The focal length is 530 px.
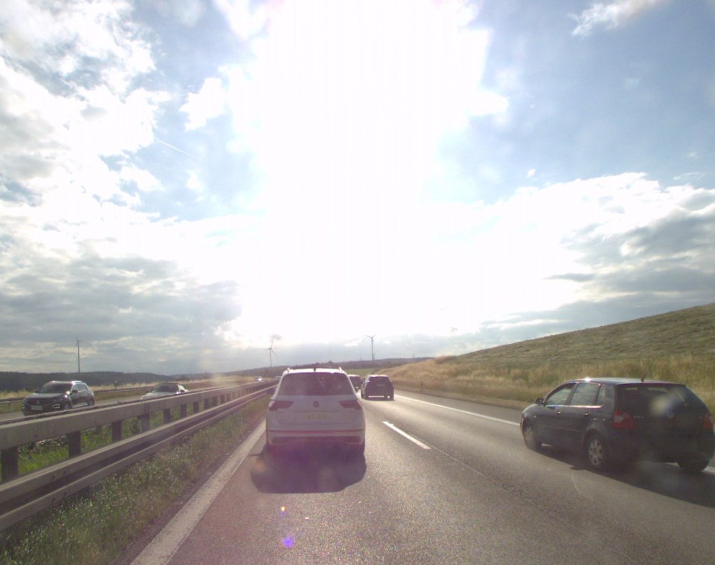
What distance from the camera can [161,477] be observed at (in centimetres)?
630

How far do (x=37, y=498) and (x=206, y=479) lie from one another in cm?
358

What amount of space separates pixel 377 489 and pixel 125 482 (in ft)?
10.5

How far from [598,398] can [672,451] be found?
1758mm

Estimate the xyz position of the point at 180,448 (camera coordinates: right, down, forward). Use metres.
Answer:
(-2.94, 2.68, 8.16)

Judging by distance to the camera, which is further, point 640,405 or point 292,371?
point 292,371

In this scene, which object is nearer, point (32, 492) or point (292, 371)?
point (32, 492)

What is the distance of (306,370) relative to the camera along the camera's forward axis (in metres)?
9.32

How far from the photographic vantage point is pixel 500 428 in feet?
47.5

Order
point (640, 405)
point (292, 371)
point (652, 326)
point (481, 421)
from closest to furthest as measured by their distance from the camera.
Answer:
point (640, 405)
point (292, 371)
point (481, 421)
point (652, 326)

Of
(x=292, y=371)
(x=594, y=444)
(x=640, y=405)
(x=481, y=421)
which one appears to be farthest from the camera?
(x=481, y=421)

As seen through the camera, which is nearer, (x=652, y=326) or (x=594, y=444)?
(x=594, y=444)

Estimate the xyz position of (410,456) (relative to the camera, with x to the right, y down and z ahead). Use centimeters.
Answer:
(92, 309, 928)

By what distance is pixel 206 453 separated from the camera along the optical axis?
28.8 feet

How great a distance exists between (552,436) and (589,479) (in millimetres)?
2298

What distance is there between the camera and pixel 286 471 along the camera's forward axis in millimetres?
8039

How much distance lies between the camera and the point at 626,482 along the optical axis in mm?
7266

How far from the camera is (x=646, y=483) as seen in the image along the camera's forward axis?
7170 millimetres

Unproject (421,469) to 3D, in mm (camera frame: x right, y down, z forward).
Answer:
(973, 2883, 8074)

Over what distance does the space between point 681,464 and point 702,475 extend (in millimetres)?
771

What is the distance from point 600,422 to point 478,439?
13.1ft

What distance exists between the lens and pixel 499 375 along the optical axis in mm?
56952

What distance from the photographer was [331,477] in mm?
7698
